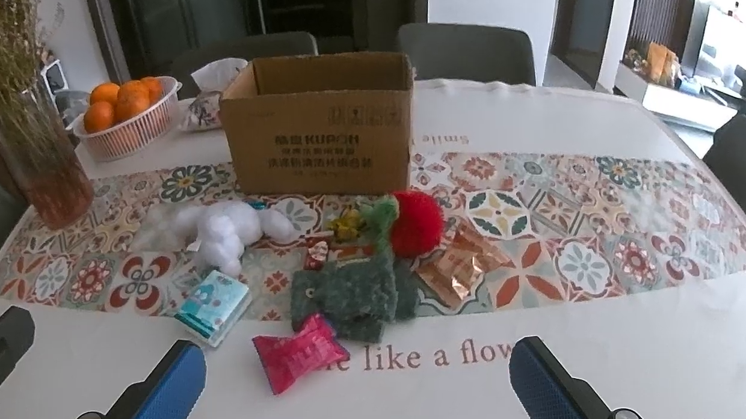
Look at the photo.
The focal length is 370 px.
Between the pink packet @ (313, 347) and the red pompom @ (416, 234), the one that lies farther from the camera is the red pompom.
